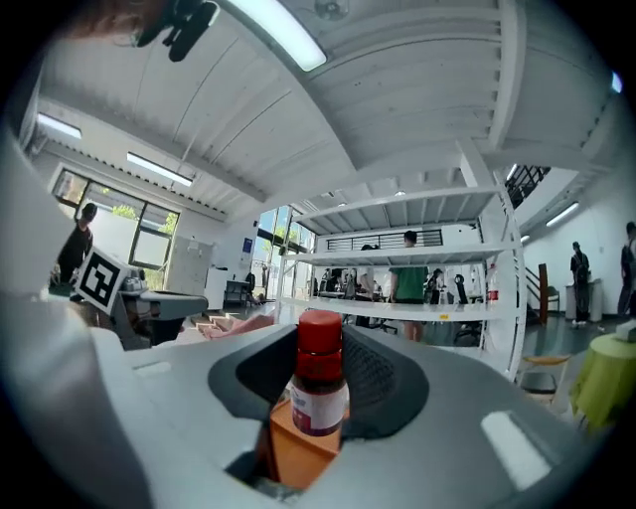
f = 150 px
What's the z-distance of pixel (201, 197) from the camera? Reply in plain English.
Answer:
The depth of pixel (201, 197) is 2.81 m.
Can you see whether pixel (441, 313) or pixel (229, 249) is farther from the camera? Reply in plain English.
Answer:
Of the pair pixel (441, 313) and pixel (229, 249), the one farther out is pixel (229, 249).
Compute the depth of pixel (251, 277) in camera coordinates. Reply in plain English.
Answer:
The estimated depth of pixel (251, 277) from the camera is 4.25 m.
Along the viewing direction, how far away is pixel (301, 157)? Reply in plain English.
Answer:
In this image, the depth of pixel (301, 157) is roughly 1.85 m.
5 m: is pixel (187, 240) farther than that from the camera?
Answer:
No.
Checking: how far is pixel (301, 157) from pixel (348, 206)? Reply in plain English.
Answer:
The direct distance between pixel (301, 157) and pixel (348, 206) works out to 1.23 m.
